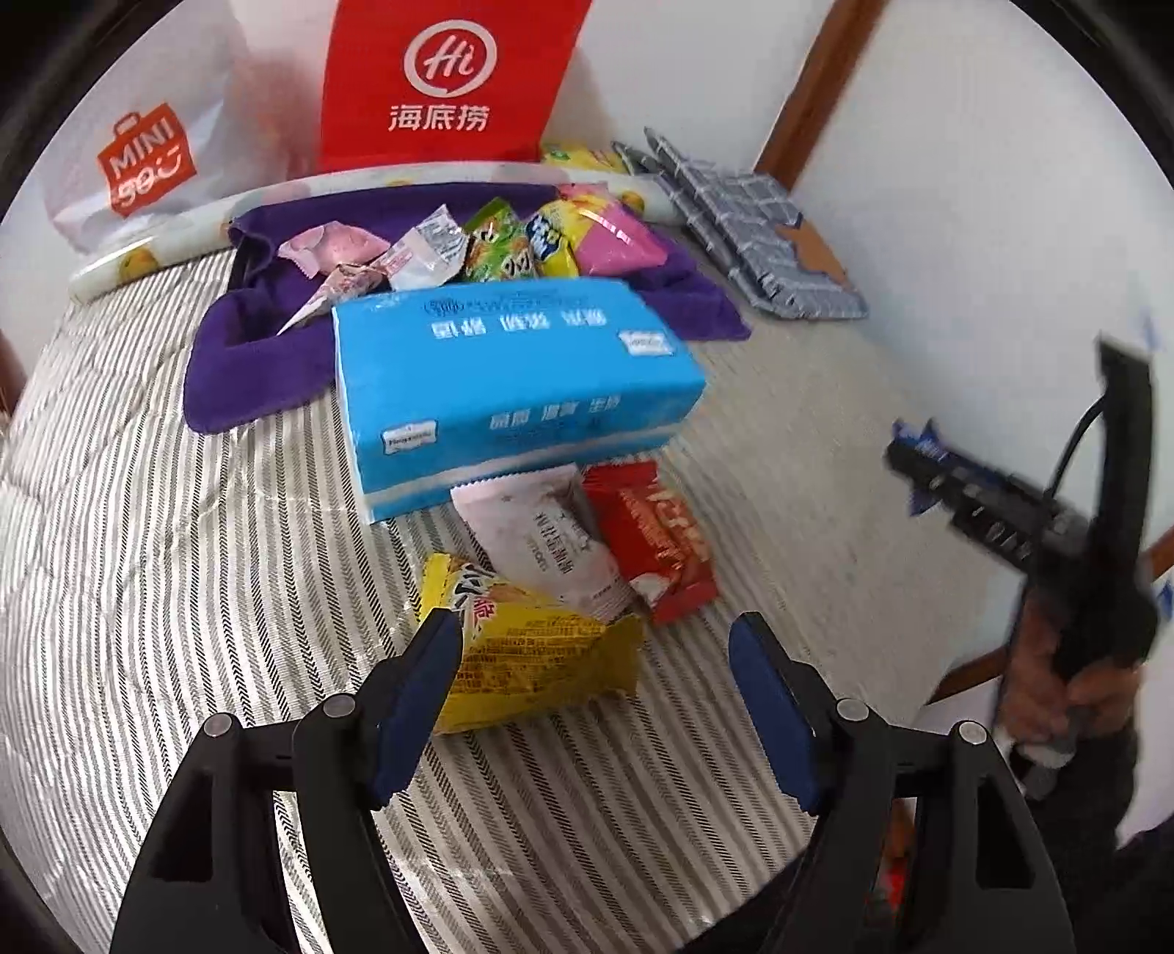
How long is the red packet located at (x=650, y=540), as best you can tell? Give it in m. 0.070 m.
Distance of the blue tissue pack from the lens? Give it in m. 0.157 m.
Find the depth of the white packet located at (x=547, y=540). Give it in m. 0.167 m.
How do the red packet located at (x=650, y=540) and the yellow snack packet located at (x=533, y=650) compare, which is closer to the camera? The yellow snack packet.
